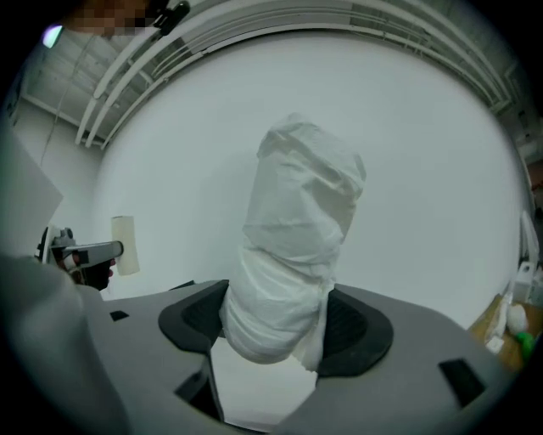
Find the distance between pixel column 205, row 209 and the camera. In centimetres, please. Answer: 35.3 centimetres
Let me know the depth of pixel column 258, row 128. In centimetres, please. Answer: 35.8 centimetres
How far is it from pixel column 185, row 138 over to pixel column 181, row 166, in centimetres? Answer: 13.0 centimetres
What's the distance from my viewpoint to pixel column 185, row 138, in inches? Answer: 16.3 inches
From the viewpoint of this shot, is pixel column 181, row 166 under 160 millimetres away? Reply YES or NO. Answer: NO
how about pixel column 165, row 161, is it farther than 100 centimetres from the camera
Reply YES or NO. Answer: NO
